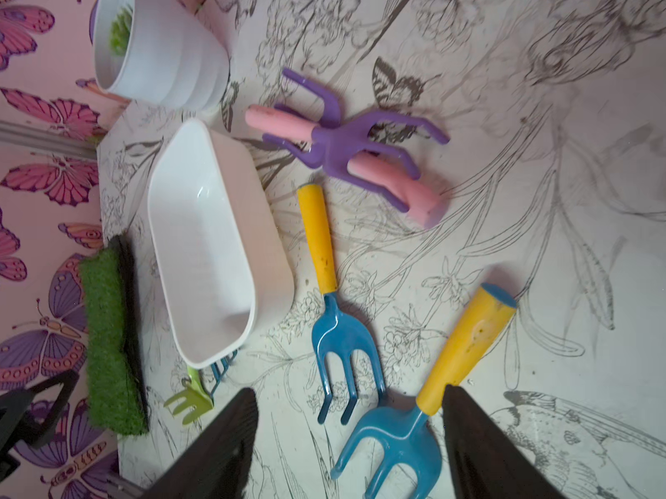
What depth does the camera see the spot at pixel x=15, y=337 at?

Estimated at 0.616 metres.

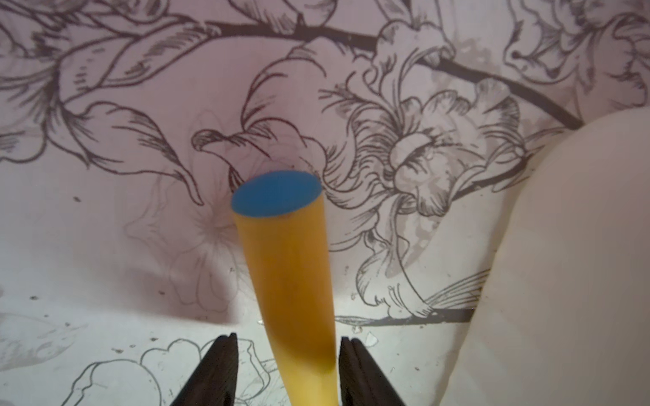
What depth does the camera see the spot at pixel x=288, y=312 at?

Estimated at 0.081 metres.

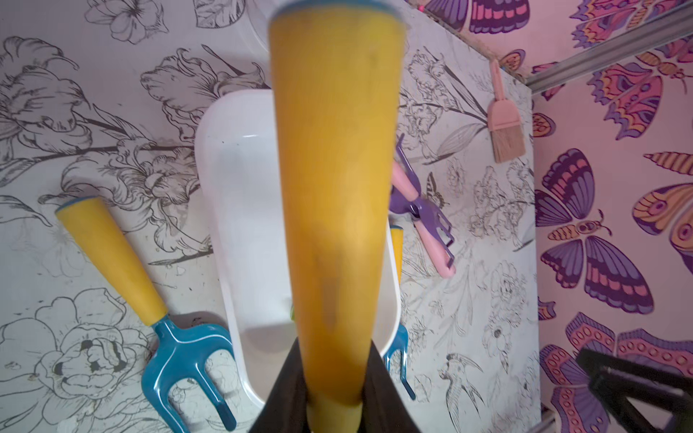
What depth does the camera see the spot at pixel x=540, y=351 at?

Estimated at 0.569 metres.

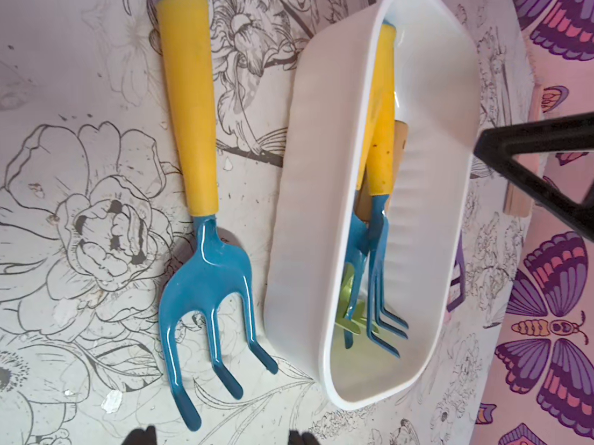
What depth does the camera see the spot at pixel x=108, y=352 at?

Estimated at 0.173 metres.

